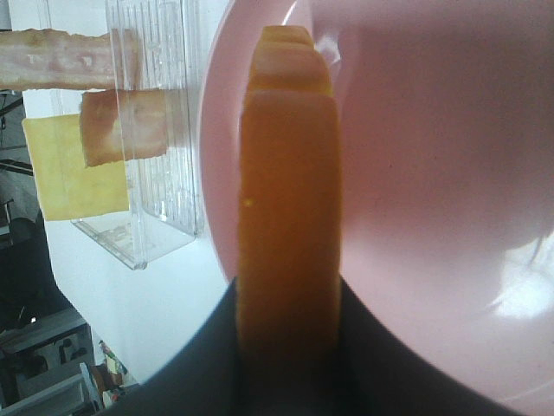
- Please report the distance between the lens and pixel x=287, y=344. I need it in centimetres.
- 8 centimetres
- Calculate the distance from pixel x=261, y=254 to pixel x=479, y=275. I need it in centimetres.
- 11 centimetres
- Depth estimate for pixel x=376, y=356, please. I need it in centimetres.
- 8 centimetres
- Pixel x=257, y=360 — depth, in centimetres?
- 8 centimetres
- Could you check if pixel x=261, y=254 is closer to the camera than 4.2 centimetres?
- No
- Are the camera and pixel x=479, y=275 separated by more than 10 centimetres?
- Yes
